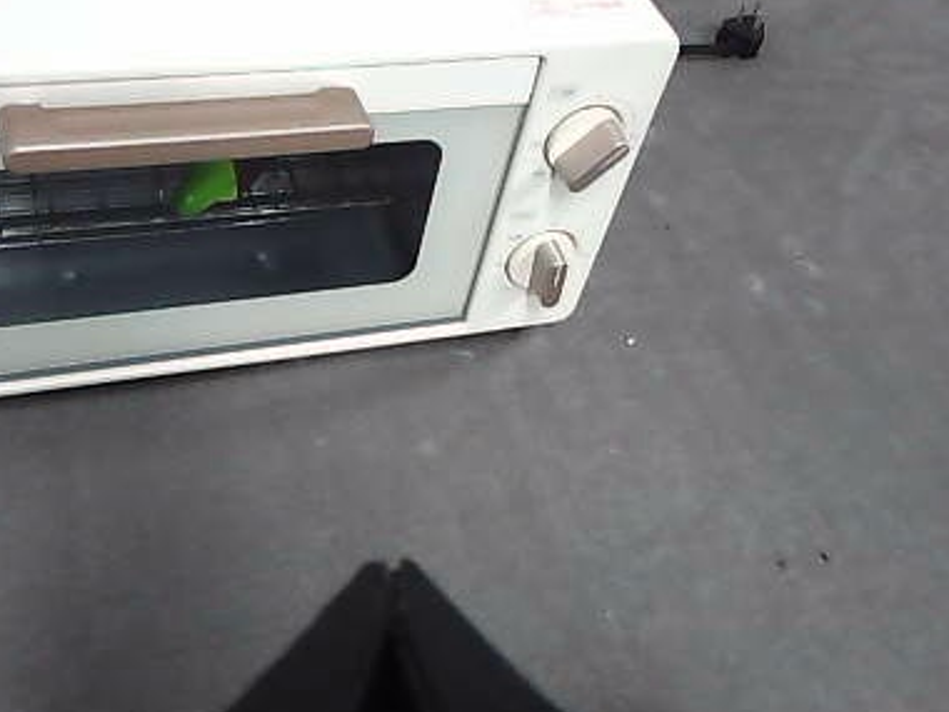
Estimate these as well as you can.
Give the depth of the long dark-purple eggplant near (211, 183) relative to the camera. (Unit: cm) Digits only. 48.8
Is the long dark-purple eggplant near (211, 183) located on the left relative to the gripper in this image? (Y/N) Y
